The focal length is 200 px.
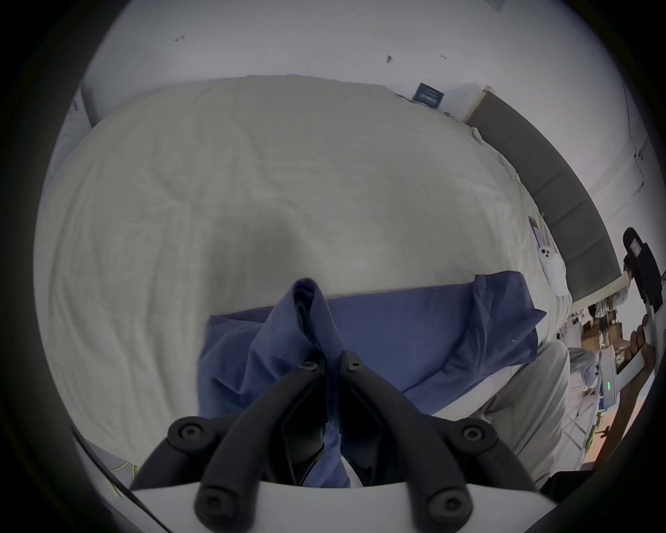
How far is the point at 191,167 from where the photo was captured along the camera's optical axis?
0.233 meters

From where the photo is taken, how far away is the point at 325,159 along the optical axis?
0.300 m

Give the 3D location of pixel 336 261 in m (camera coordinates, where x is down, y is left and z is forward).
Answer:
(-0.007, -0.004, 0.231)

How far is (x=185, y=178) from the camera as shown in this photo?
22.2 centimetres

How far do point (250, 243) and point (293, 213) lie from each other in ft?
0.222

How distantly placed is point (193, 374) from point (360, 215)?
0.280 metres

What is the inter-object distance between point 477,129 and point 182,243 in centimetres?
133.8

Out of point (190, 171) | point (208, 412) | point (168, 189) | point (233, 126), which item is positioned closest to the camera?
point (208, 412)

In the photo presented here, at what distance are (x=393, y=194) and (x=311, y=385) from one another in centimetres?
30.9

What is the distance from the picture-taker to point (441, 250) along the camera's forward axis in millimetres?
286

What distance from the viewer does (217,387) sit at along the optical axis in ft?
0.450

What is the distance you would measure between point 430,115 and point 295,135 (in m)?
0.731

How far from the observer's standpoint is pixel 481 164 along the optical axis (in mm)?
508

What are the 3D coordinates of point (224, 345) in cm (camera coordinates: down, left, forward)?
(7.1, 9.9, 15.3)

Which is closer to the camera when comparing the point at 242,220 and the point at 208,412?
the point at 208,412

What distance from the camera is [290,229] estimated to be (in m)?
0.232

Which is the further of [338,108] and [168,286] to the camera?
[338,108]

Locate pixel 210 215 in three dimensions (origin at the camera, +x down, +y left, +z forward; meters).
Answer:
(-0.065, 0.155, 0.212)

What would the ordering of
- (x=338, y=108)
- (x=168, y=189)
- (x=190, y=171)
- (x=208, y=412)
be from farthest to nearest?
(x=338, y=108) > (x=190, y=171) > (x=168, y=189) > (x=208, y=412)

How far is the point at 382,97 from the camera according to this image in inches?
22.97

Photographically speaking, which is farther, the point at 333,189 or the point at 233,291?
the point at 333,189

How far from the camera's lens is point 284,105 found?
1.207 feet

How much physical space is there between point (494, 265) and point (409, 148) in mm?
328
